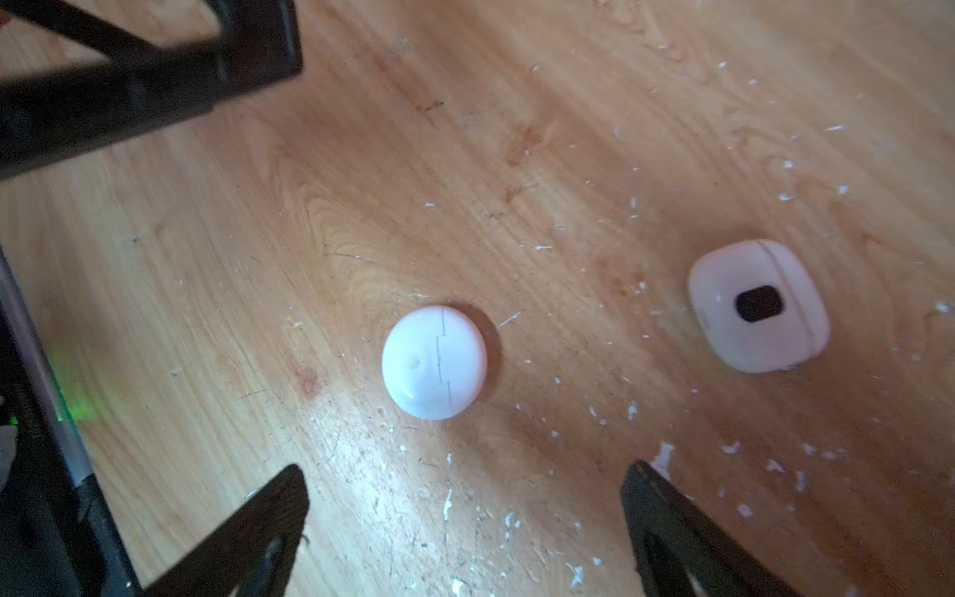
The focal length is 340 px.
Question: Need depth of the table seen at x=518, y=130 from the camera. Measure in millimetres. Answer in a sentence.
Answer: The camera sees the table seen at x=518, y=130 at a depth of 194 mm.

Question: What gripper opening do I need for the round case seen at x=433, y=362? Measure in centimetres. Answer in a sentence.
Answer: The span of the round case seen at x=433, y=362 from edge to edge is 4.9 cm.

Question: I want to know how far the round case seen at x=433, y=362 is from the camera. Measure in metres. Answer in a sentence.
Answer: The round case seen at x=433, y=362 sits 0.152 m from the camera.

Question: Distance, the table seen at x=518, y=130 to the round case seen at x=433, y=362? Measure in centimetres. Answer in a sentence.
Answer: The distance from the table seen at x=518, y=130 to the round case seen at x=433, y=362 is 13.2 cm.

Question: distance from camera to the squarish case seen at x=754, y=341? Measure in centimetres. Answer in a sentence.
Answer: The estimated depth of the squarish case seen at x=754, y=341 from the camera is 14.0 cm.

